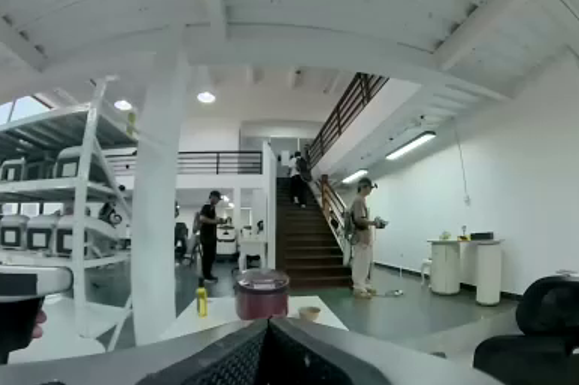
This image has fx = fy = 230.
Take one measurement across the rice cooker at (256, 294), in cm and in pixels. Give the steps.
Real span ≈ 22.6 cm
Endpoints: (235, 294), (287, 294)
Span in pixels = 287 − 235 = 52 px
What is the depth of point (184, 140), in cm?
759.7
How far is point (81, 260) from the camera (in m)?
0.916
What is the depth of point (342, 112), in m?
4.569
